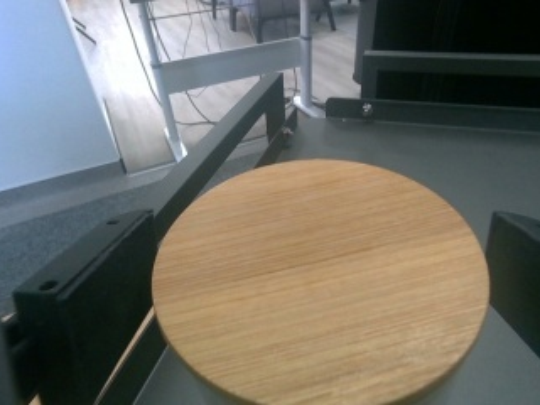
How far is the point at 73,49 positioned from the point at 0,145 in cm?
44.8

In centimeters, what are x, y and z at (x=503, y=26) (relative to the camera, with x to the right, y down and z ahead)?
(76.7, -57.9, 115.2)

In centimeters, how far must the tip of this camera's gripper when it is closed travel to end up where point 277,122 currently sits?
17.4

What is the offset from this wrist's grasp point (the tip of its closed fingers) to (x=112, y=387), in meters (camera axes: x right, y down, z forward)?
(-0.071, 0.059, 0.019)

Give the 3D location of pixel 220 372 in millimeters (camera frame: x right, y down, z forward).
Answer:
(-7, 25, 53)

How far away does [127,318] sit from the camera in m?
0.077

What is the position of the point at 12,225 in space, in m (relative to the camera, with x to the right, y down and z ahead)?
(-0.967, 0.086, 1.411)

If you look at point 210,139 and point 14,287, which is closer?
point 210,139

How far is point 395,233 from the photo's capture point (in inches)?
3.06

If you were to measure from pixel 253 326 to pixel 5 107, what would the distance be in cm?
160.1

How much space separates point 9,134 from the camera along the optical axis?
1368 mm

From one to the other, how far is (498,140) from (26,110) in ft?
5.045

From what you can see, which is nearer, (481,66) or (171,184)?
(171,184)

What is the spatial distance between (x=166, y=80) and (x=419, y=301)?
1718 millimetres

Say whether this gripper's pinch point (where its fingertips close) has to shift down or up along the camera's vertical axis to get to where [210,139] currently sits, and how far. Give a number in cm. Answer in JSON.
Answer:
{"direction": "up", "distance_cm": 3.9}

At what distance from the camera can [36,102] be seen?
1352mm

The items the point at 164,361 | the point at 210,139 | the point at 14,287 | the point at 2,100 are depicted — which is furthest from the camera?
the point at 2,100

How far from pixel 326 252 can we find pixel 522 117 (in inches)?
10.86

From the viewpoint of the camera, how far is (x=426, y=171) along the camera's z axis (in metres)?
0.244

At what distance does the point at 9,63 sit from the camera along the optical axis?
4.121 ft

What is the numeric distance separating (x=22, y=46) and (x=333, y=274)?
154.1 cm

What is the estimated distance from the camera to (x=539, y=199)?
0.688 ft

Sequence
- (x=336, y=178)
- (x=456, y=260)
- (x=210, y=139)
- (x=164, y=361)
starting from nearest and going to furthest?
1. (x=456, y=260)
2. (x=336, y=178)
3. (x=164, y=361)
4. (x=210, y=139)

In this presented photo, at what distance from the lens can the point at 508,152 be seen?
0.253 meters

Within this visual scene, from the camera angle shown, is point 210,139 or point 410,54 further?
point 410,54

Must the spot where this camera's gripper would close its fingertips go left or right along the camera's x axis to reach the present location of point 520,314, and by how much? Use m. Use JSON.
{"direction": "right", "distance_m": 0.039}

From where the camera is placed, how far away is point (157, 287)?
64 millimetres
